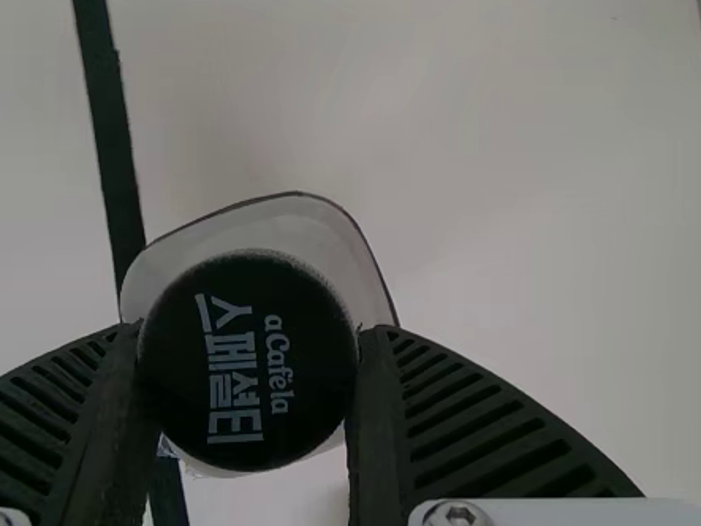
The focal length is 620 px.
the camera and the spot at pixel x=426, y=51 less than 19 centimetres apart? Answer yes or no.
no

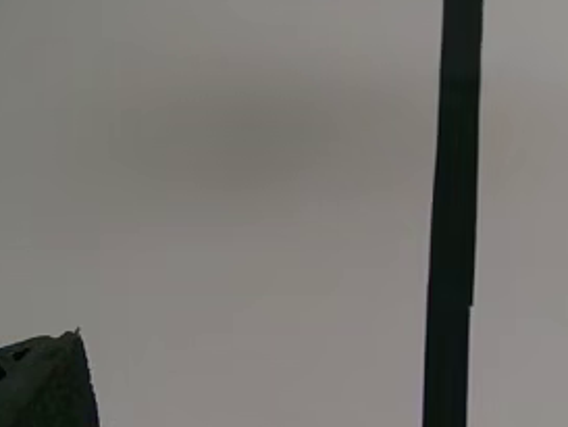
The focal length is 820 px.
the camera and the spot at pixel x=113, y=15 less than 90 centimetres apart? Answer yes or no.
yes

